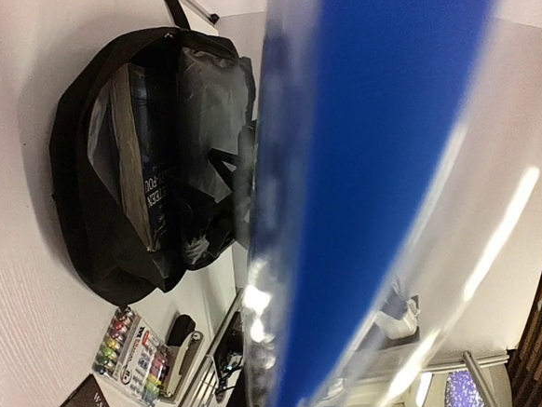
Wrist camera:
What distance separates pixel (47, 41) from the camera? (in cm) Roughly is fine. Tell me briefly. Pixel (47, 41) has a depth from the camera of 22 centimetres.
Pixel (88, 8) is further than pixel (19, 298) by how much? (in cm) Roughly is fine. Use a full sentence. Along the viewing axis, pixel (88, 8) lies beyond pixel (19, 298) by 7 centimetres.
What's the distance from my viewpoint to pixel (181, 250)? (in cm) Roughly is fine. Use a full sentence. Relative to the camera, pixel (181, 250) sits at a depth of 44 centimetres.
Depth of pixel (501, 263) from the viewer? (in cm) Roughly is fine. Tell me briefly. Looking through the camera, pixel (501, 263) is about 75 centimetres away.
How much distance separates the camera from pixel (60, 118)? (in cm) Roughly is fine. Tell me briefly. Pixel (60, 118) sits 22 centimetres from the camera.
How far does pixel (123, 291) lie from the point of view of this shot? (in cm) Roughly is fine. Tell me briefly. The z-distance from the camera to pixel (123, 291) is 31 centimetres.
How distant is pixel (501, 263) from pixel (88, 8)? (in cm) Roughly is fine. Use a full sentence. The direct distance between pixel (88, 8) and pixel (501, 263) works out to 108 centimetres.
